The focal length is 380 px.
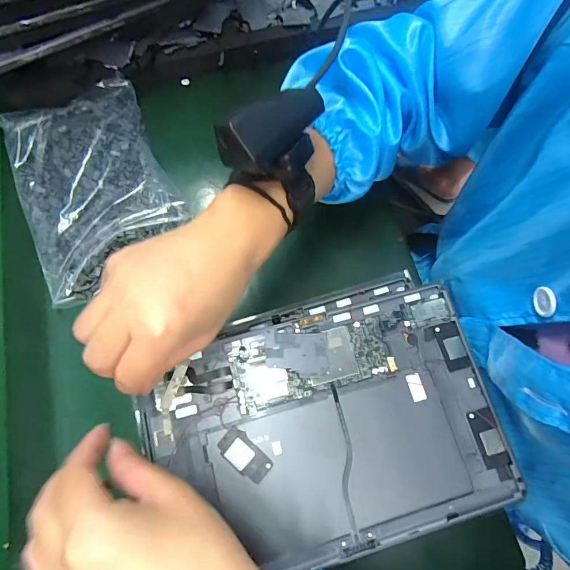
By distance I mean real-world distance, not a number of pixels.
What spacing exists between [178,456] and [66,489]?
88mm

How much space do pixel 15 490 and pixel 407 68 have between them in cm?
45.1

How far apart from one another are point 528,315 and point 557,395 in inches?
2.99

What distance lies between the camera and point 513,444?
0.28 meters

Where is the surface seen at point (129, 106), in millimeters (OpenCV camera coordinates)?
(-167, -192, 414)

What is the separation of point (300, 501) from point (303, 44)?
459mm

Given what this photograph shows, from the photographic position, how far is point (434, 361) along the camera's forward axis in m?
0.30

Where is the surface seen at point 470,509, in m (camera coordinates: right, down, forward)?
(0.131, 0.159, 0.268)

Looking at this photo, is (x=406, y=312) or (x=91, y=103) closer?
(x=406, y=312)

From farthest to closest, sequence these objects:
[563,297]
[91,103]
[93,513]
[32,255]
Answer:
[91,103] > [32,255] > [563,297] > [93,513]

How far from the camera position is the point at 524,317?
0.26 meters

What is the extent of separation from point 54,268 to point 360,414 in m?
0.31

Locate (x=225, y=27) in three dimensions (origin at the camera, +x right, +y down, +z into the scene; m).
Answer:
(-0.066, -0.289, 0.428)

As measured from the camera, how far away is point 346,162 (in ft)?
0.95

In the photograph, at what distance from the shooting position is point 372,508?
0.887 feet

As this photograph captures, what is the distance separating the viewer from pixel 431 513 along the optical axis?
0.882 feet

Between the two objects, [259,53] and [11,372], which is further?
[259,53]

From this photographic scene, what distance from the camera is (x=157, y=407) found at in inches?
11.28

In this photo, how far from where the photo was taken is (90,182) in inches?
15.02

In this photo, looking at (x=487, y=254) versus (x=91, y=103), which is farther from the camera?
(x=91, y=103)

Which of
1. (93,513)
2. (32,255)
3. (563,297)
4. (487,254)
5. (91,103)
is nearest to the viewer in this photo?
(93,513)

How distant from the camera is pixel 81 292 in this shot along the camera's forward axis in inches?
14.10

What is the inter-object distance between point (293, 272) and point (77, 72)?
0.32m
